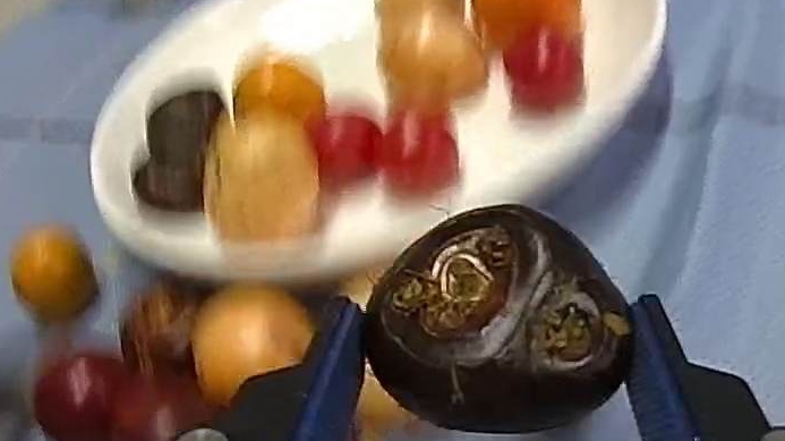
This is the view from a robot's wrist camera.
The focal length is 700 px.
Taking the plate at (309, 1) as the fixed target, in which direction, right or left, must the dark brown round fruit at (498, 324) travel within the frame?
left
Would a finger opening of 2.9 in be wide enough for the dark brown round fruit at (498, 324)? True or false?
true
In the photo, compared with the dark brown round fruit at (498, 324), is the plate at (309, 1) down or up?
up
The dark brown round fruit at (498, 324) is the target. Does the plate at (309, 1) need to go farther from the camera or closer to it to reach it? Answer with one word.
closer
